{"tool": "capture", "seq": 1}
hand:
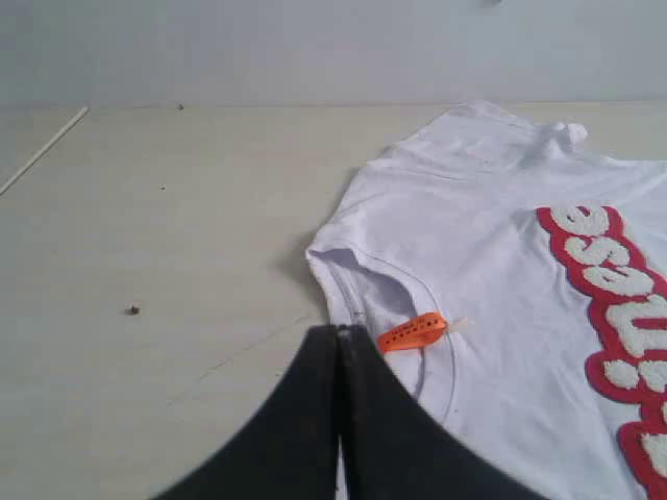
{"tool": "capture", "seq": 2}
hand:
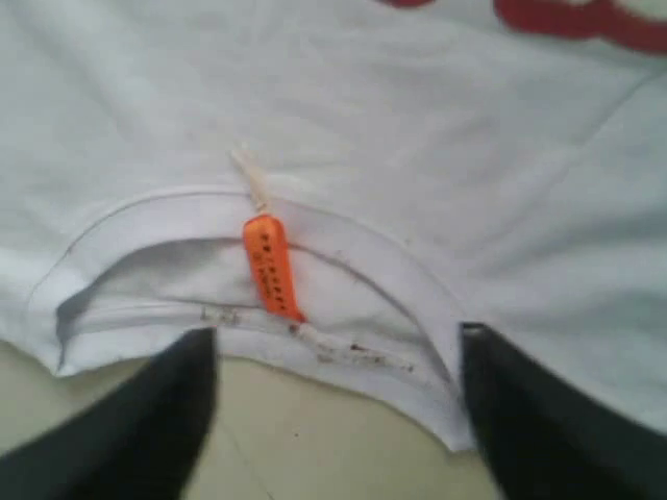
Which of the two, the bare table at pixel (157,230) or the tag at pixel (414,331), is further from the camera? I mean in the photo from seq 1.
bare table
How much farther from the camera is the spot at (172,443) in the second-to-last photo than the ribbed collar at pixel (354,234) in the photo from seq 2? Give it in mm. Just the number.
75
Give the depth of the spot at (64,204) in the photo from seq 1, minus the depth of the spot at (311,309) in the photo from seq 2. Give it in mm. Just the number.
255
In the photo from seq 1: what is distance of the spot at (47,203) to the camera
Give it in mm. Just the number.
474
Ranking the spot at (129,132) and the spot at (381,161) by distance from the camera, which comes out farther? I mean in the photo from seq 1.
spot at (129,132)
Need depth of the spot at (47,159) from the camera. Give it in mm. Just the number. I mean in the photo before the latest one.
544
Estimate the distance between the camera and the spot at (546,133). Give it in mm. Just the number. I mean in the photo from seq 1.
542
